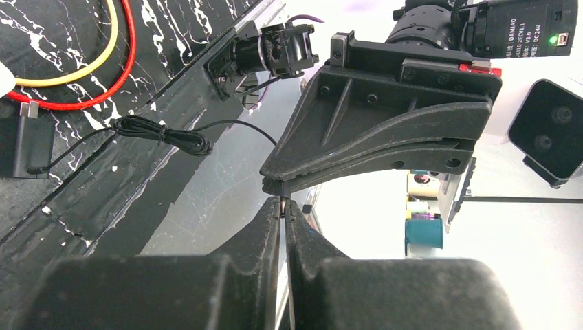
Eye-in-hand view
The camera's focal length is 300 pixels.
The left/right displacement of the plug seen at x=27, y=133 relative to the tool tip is 22 cm left.
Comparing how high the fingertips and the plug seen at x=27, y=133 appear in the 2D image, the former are lower.
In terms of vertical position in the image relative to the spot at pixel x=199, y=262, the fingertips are further up.
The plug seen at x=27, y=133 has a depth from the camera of 26 cm.
